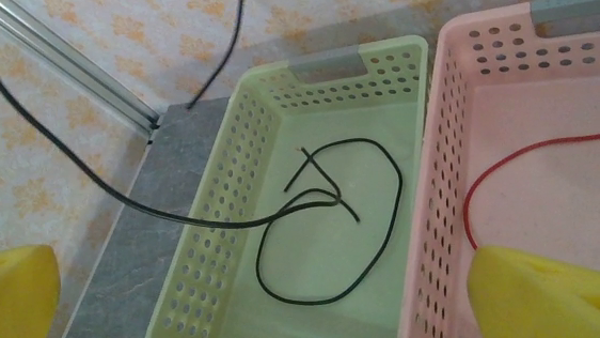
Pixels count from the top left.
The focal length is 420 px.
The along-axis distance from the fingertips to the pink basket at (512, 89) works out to 269 millimetres.
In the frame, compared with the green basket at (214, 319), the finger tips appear higher.
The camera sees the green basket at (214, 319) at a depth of 391 millimetres.
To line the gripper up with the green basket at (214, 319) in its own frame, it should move 46 millimetres left and 278 millimetres down.
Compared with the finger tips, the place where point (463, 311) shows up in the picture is lower.
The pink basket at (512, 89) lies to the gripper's right.
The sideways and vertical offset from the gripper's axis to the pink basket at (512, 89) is 222 millimetres right and 74 millimetres down.
